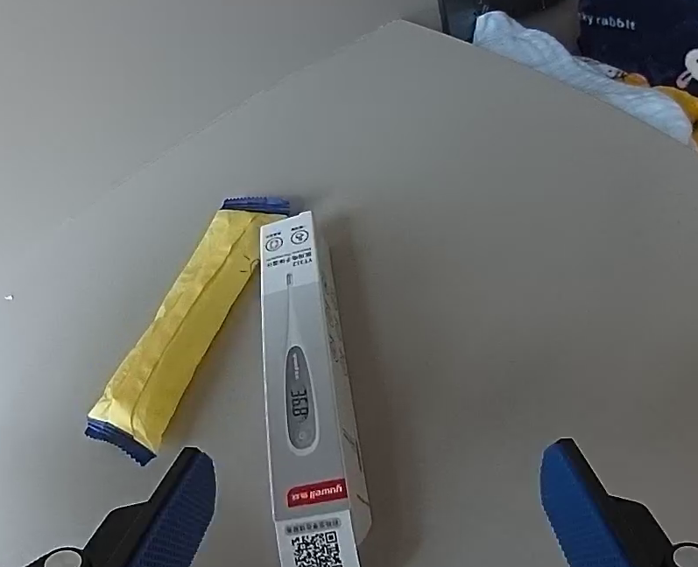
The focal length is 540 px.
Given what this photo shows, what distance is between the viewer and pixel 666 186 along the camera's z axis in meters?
0.243

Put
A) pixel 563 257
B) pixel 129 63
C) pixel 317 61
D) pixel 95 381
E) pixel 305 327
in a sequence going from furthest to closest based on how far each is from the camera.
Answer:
pixel 317 61 → pixel 129 63 → pixel 95 381 → pixel 563 257 → pixel 305 327

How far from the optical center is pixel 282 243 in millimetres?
244

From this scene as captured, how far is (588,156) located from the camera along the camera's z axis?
0.269 m

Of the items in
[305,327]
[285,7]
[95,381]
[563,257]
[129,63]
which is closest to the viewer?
[305,327]

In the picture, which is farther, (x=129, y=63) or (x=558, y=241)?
(x=129, y=63)

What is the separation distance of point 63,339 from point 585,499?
0.949ft

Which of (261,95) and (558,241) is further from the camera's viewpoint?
(261,95)

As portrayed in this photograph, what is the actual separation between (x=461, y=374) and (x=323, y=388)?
0.058 meters

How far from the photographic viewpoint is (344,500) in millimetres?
164

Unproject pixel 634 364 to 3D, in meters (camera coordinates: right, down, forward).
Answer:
(0.114, 0.031, 0.192)

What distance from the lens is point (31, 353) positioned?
0.931ft

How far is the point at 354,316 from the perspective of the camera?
0.242m

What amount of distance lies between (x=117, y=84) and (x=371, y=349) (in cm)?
26.0

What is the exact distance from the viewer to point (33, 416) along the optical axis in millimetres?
254

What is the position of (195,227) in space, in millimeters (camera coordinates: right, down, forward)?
(-92, -34, 312)

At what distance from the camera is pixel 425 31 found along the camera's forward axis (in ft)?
1.310

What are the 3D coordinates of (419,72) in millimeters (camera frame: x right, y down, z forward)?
(48, -151, 360)

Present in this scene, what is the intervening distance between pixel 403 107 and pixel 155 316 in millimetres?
200

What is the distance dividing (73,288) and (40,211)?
8.5cm

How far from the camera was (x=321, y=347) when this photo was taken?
0.203 metres

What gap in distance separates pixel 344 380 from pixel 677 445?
0.134 m

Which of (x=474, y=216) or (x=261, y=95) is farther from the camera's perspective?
(x=261, y=95)
